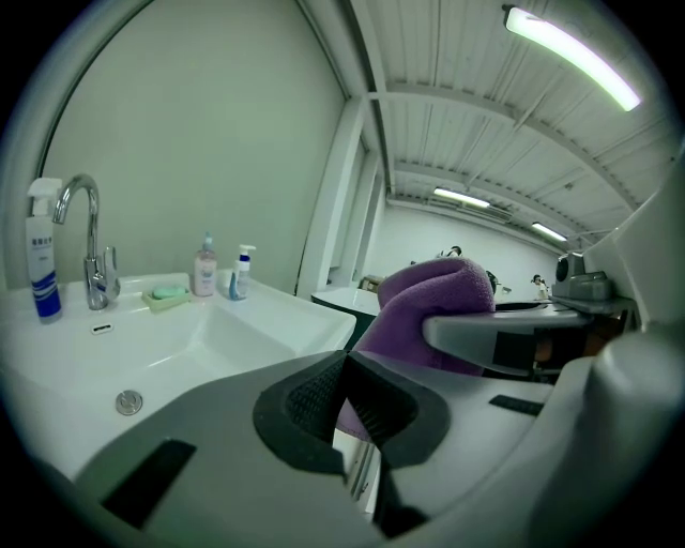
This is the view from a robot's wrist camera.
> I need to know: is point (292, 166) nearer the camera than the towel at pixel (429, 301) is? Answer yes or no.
No.
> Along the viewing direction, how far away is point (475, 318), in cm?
Close to 7.7 cm.
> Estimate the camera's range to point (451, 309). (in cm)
Approximately 10.4 cm.
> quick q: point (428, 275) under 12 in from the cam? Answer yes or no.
Yes.
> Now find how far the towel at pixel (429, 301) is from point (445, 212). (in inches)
It comes to 168.6 in.
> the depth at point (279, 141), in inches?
It's 29.3 in away.
